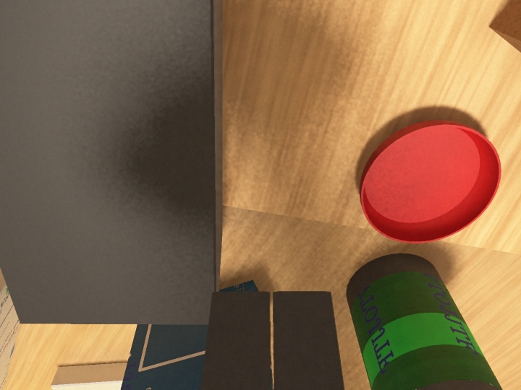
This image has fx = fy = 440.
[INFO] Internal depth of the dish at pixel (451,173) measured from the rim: 11 mm
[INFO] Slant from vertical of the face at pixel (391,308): 0 degrees
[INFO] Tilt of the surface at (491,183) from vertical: 7 degrees
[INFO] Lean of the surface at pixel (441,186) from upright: 90 degrees
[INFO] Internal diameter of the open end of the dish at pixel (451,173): 61 mm
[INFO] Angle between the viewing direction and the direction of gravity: 32 degrees
